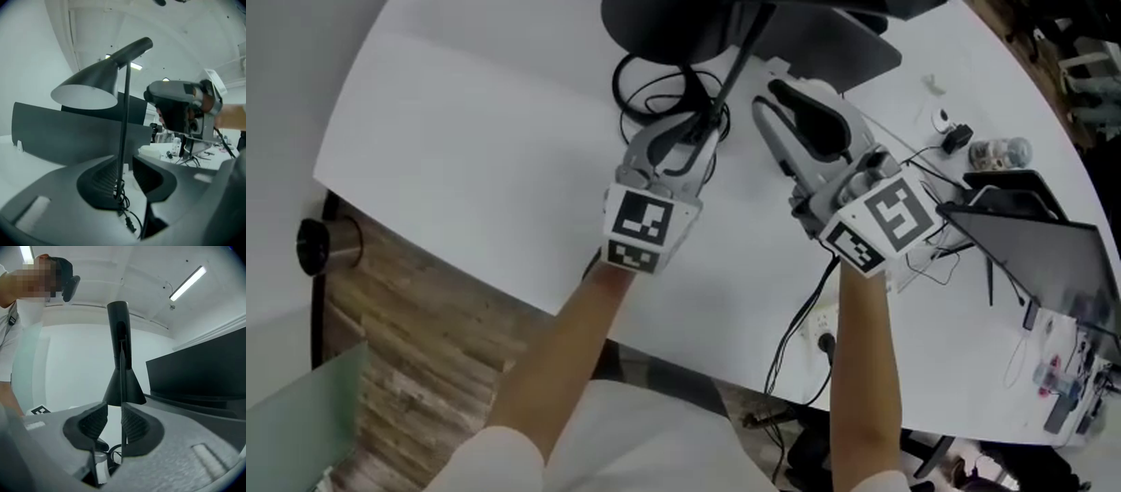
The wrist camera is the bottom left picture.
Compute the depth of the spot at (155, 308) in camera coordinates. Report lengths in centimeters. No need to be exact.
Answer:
201 centimeters
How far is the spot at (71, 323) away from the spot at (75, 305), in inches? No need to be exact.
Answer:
29 inches
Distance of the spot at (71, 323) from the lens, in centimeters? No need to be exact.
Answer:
164 centimeters
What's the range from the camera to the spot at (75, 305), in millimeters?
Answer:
1627 millimeters
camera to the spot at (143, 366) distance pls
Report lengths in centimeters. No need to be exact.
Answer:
196 centimeters
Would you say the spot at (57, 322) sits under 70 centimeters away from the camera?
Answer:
no
